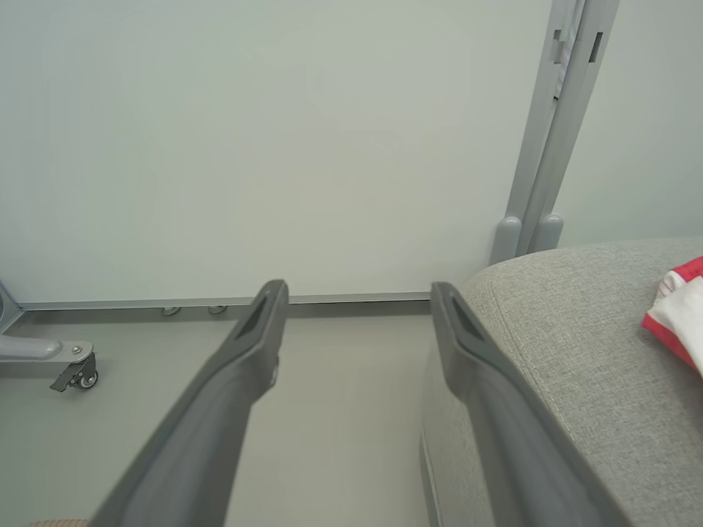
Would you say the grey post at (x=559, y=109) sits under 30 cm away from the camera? Nope.
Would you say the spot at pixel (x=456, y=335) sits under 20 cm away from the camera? Yep.
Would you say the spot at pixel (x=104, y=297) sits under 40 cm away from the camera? Nope.
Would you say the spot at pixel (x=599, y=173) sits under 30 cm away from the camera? Nope.
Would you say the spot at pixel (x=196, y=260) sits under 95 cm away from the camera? Yep.
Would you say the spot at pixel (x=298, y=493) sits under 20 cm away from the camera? Nope.
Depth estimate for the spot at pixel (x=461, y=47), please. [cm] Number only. 45
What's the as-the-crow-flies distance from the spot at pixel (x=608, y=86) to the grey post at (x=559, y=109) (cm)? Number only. 6
